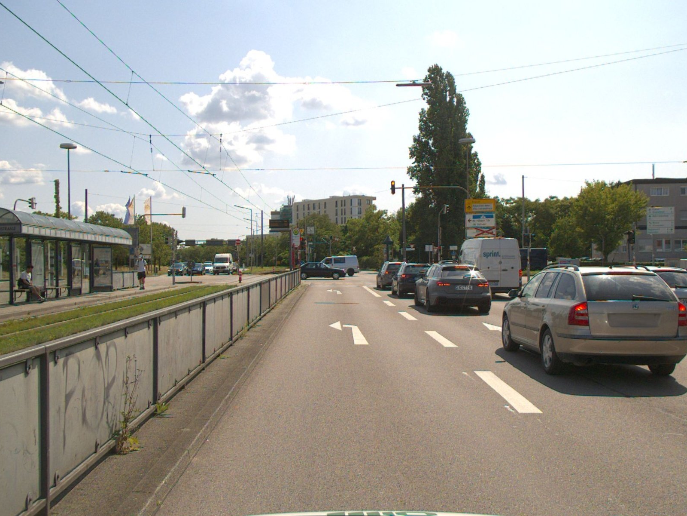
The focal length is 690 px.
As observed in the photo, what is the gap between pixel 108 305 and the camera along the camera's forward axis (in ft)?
81.3

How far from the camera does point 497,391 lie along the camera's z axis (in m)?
8.31

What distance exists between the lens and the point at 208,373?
868cm

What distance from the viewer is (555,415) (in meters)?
6.97

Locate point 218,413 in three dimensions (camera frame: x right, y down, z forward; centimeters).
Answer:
(-120, 142, 666)

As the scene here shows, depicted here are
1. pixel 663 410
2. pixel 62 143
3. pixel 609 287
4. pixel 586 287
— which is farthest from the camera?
pixel 62 143

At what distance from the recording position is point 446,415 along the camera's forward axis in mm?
6914

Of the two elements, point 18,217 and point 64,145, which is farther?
point 64,145

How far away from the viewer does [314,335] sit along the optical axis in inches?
552

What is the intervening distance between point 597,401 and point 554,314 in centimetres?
198

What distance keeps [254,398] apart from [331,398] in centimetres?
87

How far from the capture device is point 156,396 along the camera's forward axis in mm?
6343

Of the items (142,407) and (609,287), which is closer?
(142,407)

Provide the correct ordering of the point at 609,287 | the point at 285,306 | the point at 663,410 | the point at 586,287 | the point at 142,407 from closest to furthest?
the point at 142,407
the point at 663,410
the point at 586,287
the point at 609,287
the point at 285,306

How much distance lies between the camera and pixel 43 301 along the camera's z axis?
82.6ft

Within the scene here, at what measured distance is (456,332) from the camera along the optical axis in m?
14.8

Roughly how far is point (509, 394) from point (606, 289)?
2.53 meters

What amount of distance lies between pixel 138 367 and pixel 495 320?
533 inches

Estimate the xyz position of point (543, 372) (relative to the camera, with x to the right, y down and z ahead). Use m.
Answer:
(2.76, 1.50, 9.57)

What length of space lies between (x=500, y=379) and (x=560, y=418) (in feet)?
7.52

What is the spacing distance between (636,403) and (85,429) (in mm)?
5717

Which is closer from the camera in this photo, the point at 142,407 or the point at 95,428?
the point at 95,428

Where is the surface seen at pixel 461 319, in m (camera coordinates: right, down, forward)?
(3.09, 1.52, 18.10)
